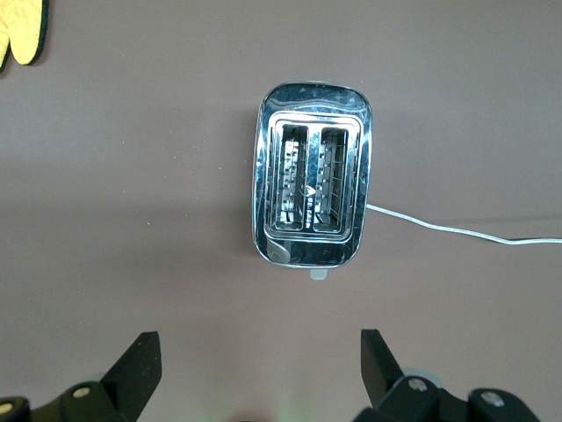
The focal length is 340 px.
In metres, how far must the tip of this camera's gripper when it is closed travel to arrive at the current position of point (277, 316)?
0.536

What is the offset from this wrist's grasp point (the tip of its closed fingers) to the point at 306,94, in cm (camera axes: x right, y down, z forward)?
(4.1, -21.1, 27.3)

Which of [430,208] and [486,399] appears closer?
[486,399]

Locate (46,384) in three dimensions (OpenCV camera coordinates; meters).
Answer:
(-0.488, 0.356, 0.696)

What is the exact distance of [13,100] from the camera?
61.0cm

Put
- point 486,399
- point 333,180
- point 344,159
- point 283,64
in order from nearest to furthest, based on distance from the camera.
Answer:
point 486,399, point 344,159, point 333,180, point 283,64

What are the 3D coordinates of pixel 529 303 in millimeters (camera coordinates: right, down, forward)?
(497, 184, 677)

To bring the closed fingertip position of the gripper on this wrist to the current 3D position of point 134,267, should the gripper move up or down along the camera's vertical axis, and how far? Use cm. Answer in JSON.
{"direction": "down", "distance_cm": 4.8}

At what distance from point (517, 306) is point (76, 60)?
37.92 inches

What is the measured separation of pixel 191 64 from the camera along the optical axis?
1.985ft

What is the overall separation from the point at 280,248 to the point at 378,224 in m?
0.261

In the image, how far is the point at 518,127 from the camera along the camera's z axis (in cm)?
62.5

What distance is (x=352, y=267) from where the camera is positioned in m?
0.664

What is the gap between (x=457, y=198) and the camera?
64.4 centimetres

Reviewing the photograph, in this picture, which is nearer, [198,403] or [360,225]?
[360,225]

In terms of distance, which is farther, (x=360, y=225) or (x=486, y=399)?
(x=360, y=225)

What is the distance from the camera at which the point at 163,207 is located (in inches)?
25.27

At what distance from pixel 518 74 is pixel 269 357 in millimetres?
716

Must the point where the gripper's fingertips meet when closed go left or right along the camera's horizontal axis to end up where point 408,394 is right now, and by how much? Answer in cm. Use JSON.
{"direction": "right", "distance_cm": 4.8}

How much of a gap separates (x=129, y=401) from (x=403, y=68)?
64.7 cm

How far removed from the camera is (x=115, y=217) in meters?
0.644

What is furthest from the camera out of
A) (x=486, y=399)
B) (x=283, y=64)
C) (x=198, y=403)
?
(x=198, y=403)

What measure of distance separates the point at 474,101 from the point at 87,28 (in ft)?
2.324

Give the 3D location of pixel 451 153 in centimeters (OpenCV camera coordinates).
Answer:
(31.5, -11.0, 63.2)

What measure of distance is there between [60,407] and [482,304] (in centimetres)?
75.4

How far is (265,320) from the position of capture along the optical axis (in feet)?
2.228

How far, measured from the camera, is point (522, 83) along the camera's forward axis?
2.013 ft
